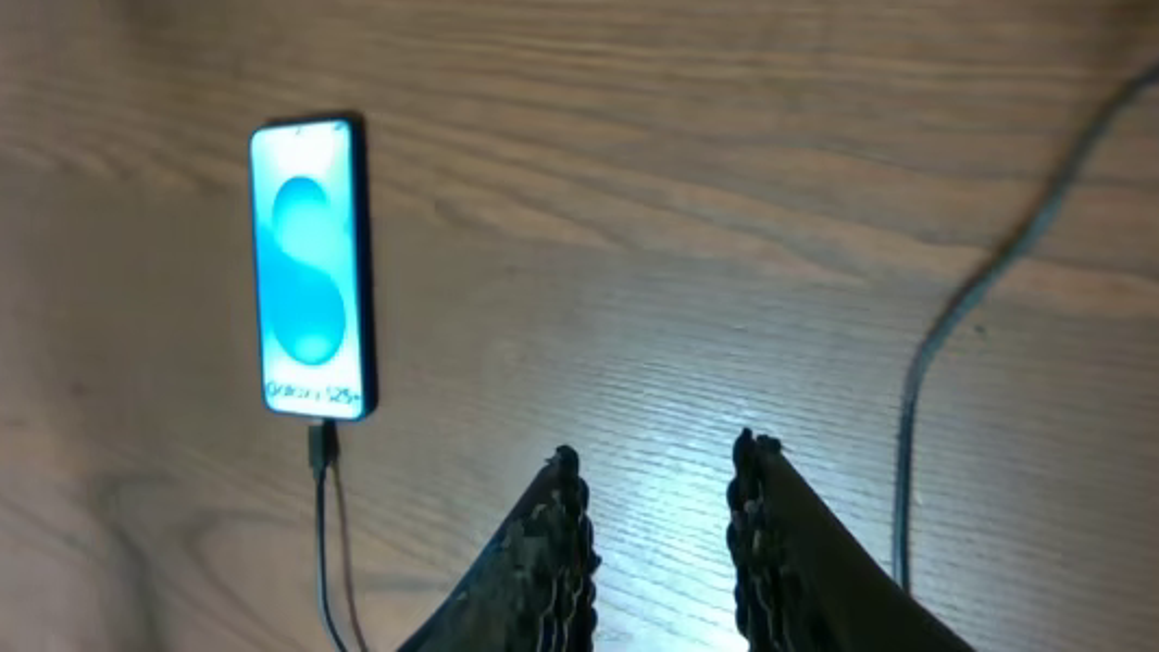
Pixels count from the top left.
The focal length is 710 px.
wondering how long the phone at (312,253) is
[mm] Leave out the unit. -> 159
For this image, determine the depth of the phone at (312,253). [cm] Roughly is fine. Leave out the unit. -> 37
